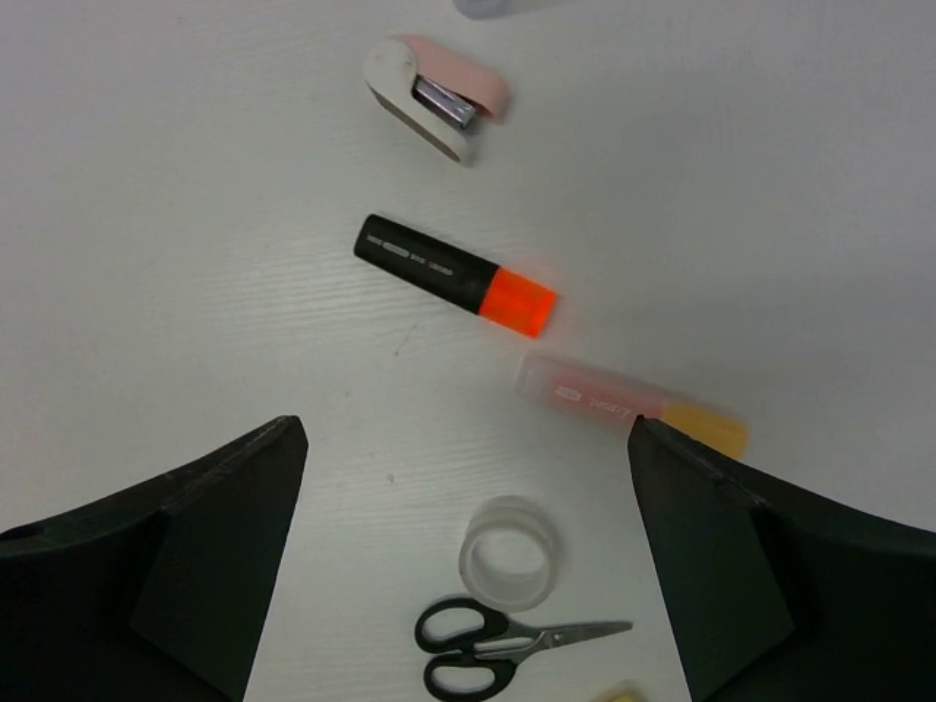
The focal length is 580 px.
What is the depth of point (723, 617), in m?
0.093
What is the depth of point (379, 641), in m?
0.323
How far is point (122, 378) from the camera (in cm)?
32.4
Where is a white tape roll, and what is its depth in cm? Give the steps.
Location: (508, 562)
Edge pixels: (494, 607), (529, 503)
Apparent size = sqrt((529 - 494)^2 + (607 - 503)^2) = 110 px
True size: about 5.6 cm
Depth = focal length * true size / apparent size = 580 * 5.6 / 110 = 29.5 cm
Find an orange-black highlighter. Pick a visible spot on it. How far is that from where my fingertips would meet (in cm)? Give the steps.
Where the fingertips would meet: pixel (463, 429), depth: about 14.9 cm
Orange-black highlighter: pixel (436, 266), depth: about 28.8 cm
Forward = object depth - fingertip depth = 28.8 - 14.9 = 13.9 cm
Right of the fingertips: about -1.3 cm
Down from the fingertips: about -6.1 cm
Total distance = sqrt(forward^2 + right^2 + down^2) = sqrt(13.9^2 + (-1.3)^2 + (-6.1)^2) = 15.2 cm
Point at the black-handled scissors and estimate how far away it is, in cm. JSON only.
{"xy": [457, 651], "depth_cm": 31.6}
